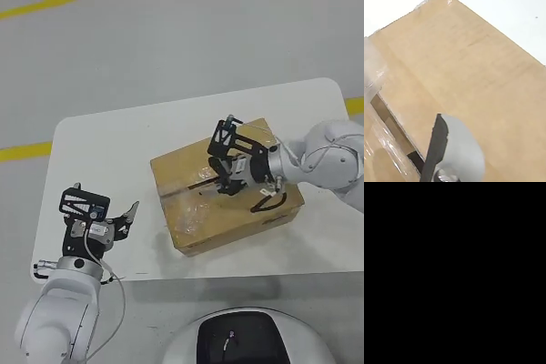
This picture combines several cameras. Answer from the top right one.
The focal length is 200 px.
camera to the spot at pixel (516, 56) distance pls
[cm] Write numbers in words.

Nineteen centimetres

Quick one: depth of the spot at pixel (501, 163) in cm? Write numbers in words.

Fifteen centimetres

Could you work out the distance between the spot at pixel (526, 12) and the spot at pixel (516, 56) in cm? Write numbers in words.

Twenty-six centimetres

In terms of depth, which comes first from the camera: the spot at pixel (391, 120) or the spot at pixel (526, 12)?

The spot at pixel (391, 120)

What distance separates the spot at pixel (464, 51) from the spot at pixel (365, 44) in cm? Write numbers in words.

Nine centimetres

